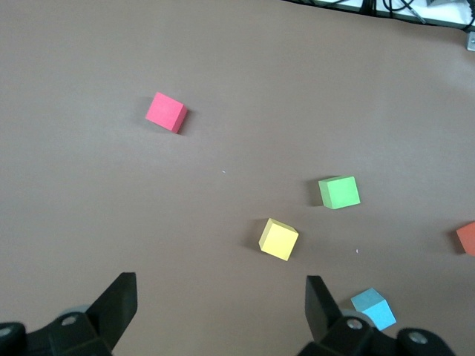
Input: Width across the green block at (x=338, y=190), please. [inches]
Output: 2.9
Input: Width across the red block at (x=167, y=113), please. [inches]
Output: 2.8
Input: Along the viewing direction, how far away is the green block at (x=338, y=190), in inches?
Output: 23.7
